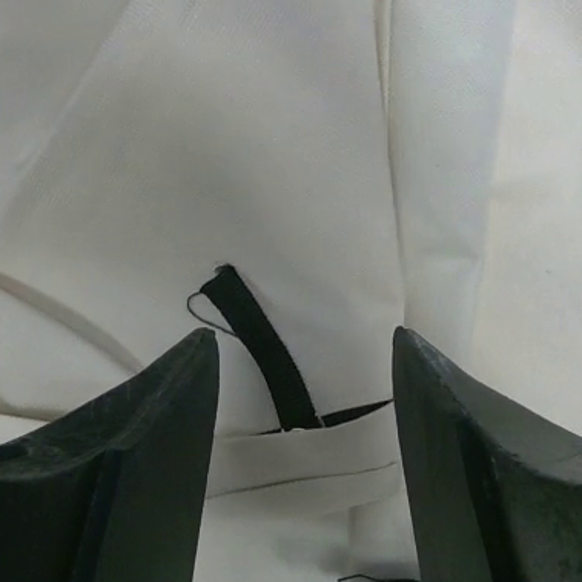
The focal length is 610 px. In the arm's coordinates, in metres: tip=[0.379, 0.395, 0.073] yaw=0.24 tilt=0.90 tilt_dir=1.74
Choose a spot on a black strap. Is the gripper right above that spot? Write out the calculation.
Black strap: at (228, 291)
Spot straight below the gripper: (296, 330)
Gap right in the picture ≈ -0.021 m
Gap up in the picture ≈ 0.012 m
Picture right, in the arm's axes = (cos(yaw), sin(yaw)) = (cos(0.24), sin(0.24)) = (0.971, 0.238)
Picture up, in the arm's axes = (-sin(yaw), cos(yaw)) = (-0.238, 0.971)
Move = gap right * picture right + gap up * picture up = -0.021 * (0.971, 0.238) + 0.012 * (-0.238, 0.971) = (-0.023, 0.007) m
New position = tip + move = (0.379, 0.395) + (-0.023, 0.007) = (0.356, 0.402) m
Distance to move = sqrt((-0.023)^2 + 0.007^2) = 0.024 m
Lined up (within 0.02 m)? 0.024 >= 0.02, so no
